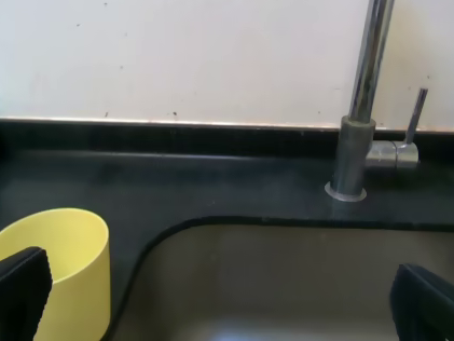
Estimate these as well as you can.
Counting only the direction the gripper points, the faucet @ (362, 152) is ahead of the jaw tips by 27.2 cm.
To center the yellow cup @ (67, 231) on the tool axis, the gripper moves 11.6 cm left and 10.1 cm down.
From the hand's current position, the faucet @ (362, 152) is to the right.
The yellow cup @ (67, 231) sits 26.1 cm from the camera.
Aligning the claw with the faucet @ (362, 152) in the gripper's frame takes 15.0 cm right and 10.9 cm down.
